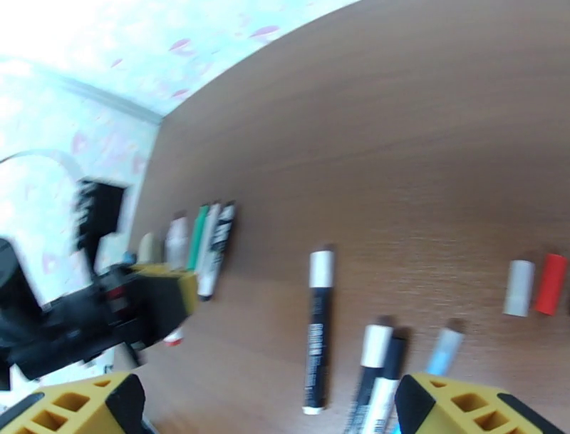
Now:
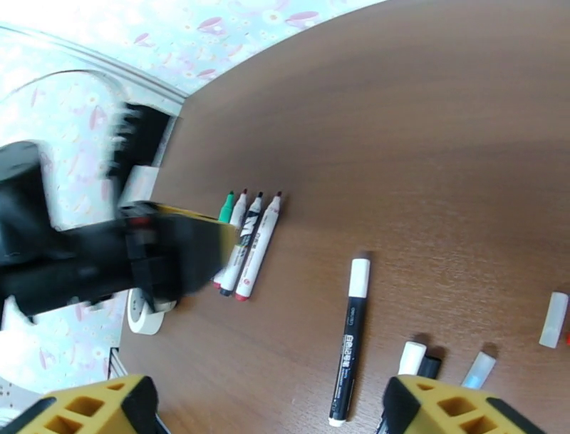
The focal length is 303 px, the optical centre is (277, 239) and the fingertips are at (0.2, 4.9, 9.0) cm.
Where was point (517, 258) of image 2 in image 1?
[473, 233]
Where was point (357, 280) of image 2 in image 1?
[319, 270]
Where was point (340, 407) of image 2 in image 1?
[316, 395]
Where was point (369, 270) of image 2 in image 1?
[334, 261]
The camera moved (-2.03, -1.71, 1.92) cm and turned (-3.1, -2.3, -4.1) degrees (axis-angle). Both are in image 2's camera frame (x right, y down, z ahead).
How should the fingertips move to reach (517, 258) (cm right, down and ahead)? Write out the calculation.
Same point in image 1: (473, 233)
Lens distortion: too large to triangulate
Depth by eye: about 15.8 cm
Right of the camera: about 17.0 cm
Down from the camera: about 1.3 cm
Offset = (right, down, depth) - fingertips = (17.0, 1.3, 15.8) - (0.2, 4.9, 9.0) = (16.8, -3.6, 6.8) cm
Would closing now pinch that exact spot? no
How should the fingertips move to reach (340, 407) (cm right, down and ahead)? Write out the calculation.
Same point in image 1: (316, 395)
Lens distortion: too large to triangulate
Depth by eye: about 21.6 cm
Right of the camera: about 5.2 cm
Down from the camera: about 13.8 cm
Offset = (right, down, depth) - fingertips = (5.2, 13.8, 21.6) - (0.2, 4.9, 9.0) = (5.0, 8.9, 12.6) cm
Would closing now pinch that exact spot? no
